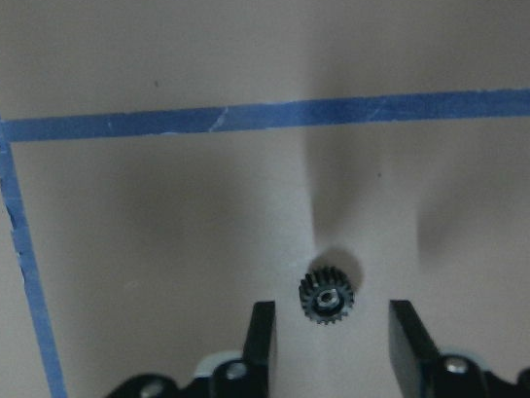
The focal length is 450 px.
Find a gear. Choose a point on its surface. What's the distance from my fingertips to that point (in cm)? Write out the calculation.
Where the fingertips would meet: pixel (331, 327), depth ≈ 16.0 cm
Gear: pixel (326, 291), depth ≈ 18.8 cm
Forward = object depth − fingertip depth = 18.8 − 16.0 = 2.8 cm
Right of the fingertips ≈ 0.0 cm
Down from the fingertips ≈ -0.5 cm
Total distance = √(forward² + right² + down²) = √(2.8² + 0.0² + (-0.5)²) = 2.8 cm
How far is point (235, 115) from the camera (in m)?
0.180
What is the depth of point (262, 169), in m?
0.184
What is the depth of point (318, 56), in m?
0.169
